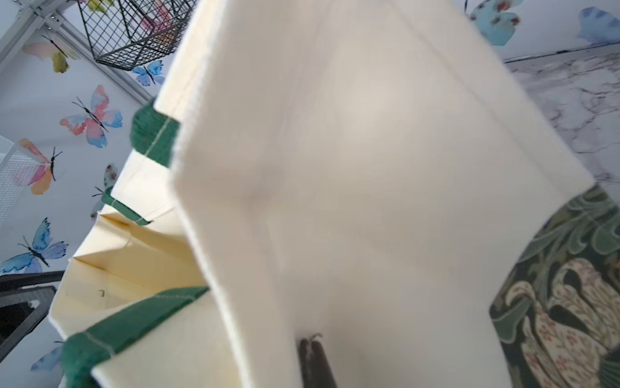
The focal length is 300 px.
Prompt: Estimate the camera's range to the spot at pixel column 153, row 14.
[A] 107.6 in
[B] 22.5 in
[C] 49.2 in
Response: B

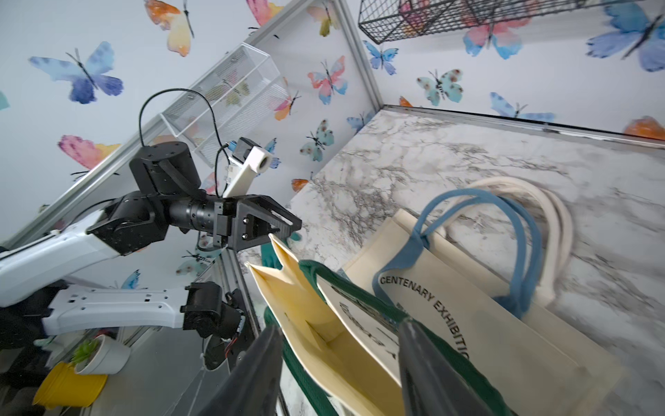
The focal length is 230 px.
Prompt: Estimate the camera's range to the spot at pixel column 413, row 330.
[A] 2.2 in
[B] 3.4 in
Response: B

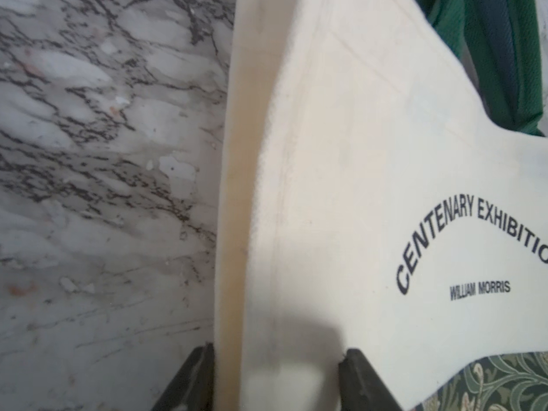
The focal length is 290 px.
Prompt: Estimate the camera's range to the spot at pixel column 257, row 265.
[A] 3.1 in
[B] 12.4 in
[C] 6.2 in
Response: A

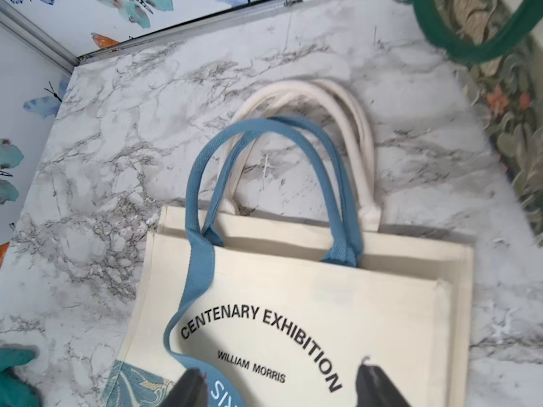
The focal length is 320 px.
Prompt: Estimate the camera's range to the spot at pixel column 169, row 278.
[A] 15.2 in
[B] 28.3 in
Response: A

